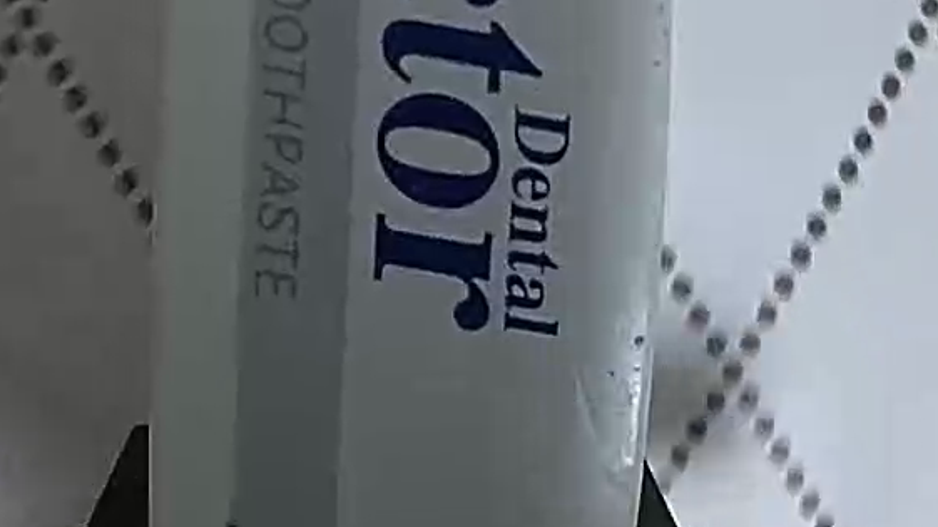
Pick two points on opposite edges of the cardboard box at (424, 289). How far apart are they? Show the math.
True size ≈ 4.0 cm
Opposite edges: (157, 276), (648, 300)
Size in pixels = sqrt((648 - 157)^2 + (300 - 276)^2) = 492 px
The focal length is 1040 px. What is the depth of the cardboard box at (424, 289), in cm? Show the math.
Depth = focal length * true size / size in pixels = 1040 * 4.0 / 492 = 8.5 cm
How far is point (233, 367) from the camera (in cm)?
8.2
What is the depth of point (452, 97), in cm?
8.0
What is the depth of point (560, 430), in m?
0.082
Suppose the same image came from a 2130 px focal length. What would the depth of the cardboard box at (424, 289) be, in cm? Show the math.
Depth = focal length * true size / size in pixels = 2130 * 4.0 / 492 = 17.3 cm
